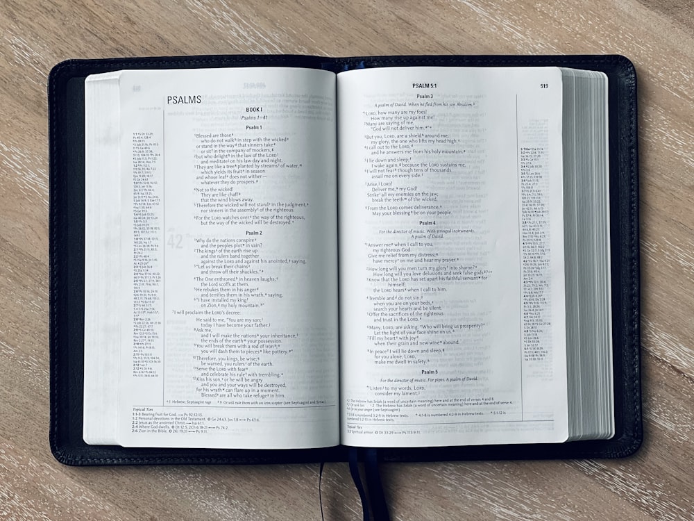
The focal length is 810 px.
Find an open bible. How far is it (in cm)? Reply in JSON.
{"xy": [351, 256], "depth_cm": 43.6}
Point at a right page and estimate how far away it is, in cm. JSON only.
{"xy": [451, 256], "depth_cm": 43.5}
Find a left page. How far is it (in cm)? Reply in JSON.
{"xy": [228, 260], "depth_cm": 43.2}
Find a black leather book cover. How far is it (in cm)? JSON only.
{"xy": [73, 260], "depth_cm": 44.9}
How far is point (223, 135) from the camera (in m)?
0.43
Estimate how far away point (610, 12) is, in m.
0.46
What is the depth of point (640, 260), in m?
0.45
